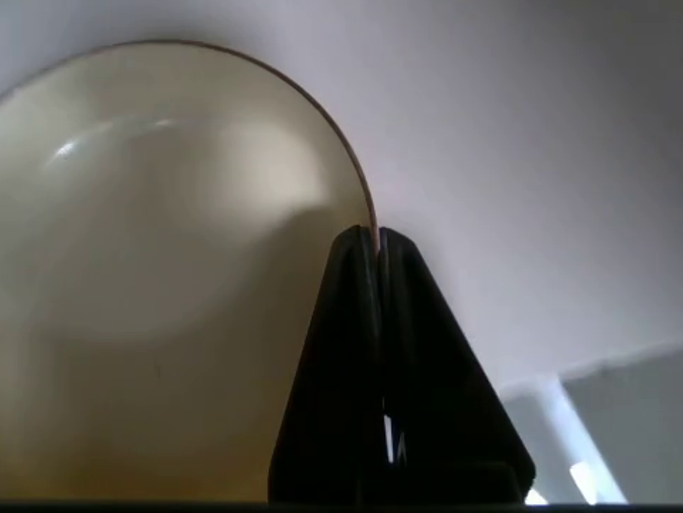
depth reading for point column 611, row 118:
0.15 meters
point column 251, row 325 z distance from camera:
0.16 meters
point column 256, row 282 distance from point column 541, row 305:
0.09 meters
point column 541, row 305 distance from lens:
0.15 meters
